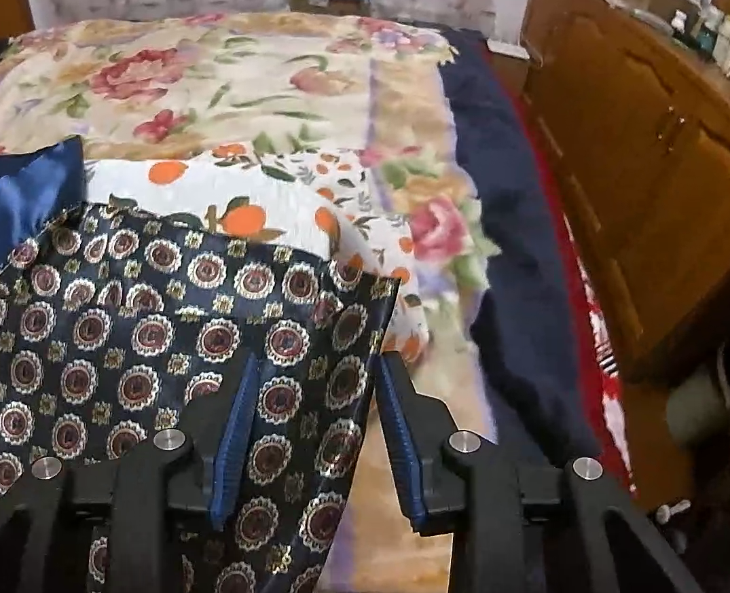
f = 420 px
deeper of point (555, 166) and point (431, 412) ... point (555, 166)
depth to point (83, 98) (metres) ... 0.7
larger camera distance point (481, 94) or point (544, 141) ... point (544, 141)
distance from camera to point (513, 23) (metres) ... 1.6
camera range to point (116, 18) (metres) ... 1.4
